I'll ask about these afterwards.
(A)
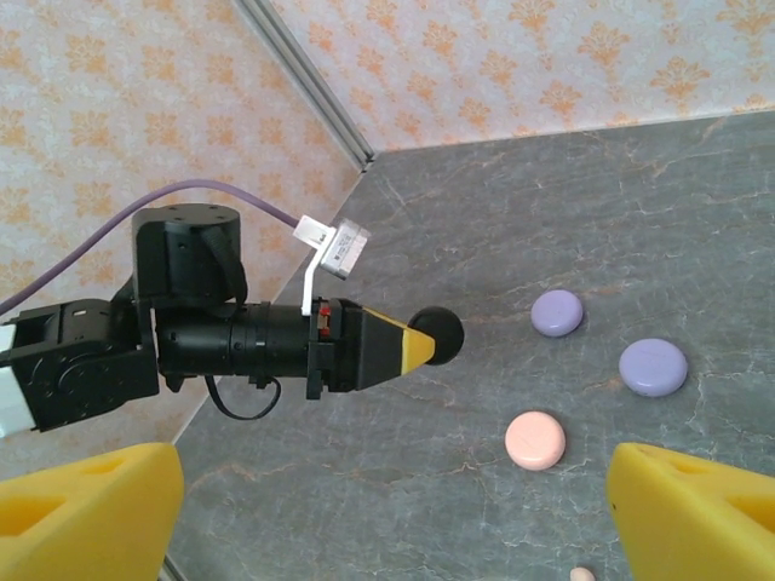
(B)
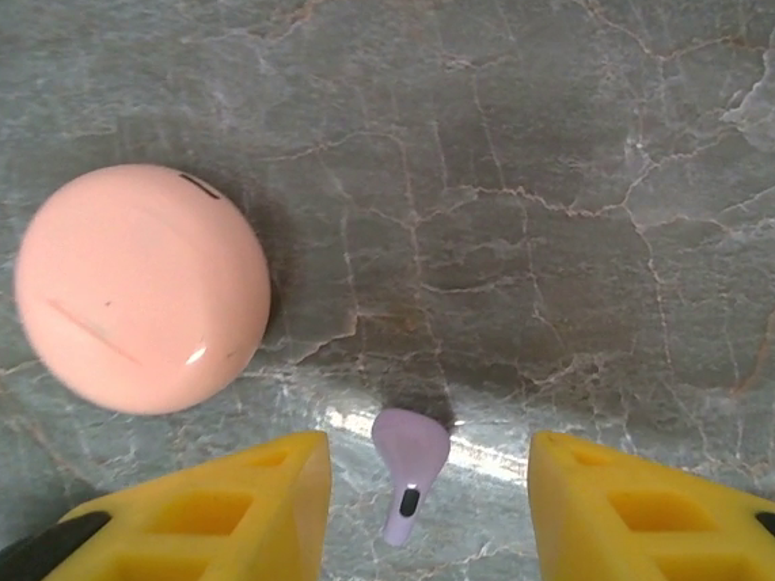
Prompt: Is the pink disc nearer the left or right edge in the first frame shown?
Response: right

